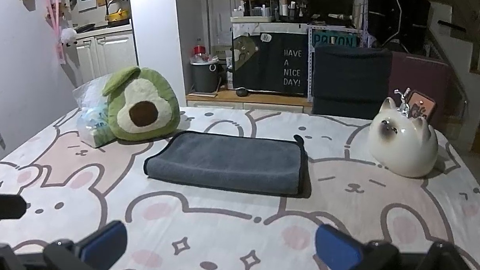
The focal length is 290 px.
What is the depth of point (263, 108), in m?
2.31
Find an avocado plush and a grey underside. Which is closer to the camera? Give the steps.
Avocado plush: at (142, 100), depth: about 66.9 cm
Grey underside: at (249, 165), depth: about 55.9 cm
Comparison: 55.9 < 66.9
Answer: grey underside
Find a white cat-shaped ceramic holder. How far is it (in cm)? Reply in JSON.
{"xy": [402, 143], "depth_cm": 48.3}
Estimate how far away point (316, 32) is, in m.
1.95
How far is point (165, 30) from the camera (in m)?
2.21
